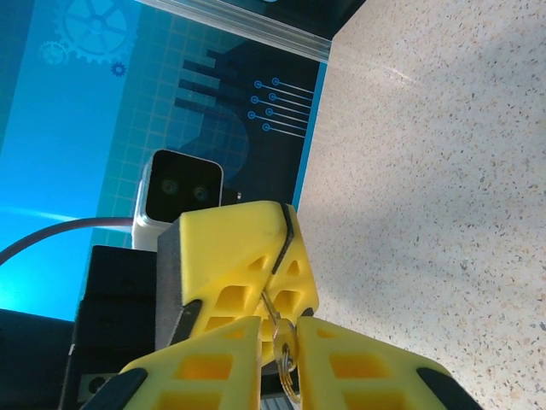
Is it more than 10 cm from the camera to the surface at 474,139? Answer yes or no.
yes
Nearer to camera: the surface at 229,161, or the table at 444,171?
Comparing the surface at 229,161 with the table at 444,171, the nearer to the camera is the table at 444,171.
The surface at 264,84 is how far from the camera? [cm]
From the viewpoint of this photo, the surface at 264,84 is 77.7 cm away.
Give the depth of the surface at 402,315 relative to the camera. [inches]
From where the picture was taken, the surface at 402,315 is about 13.0 in away.
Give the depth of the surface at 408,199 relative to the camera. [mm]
The distance from the camera to the surface at 408,199 is 362 mm.
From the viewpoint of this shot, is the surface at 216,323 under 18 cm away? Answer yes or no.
yes
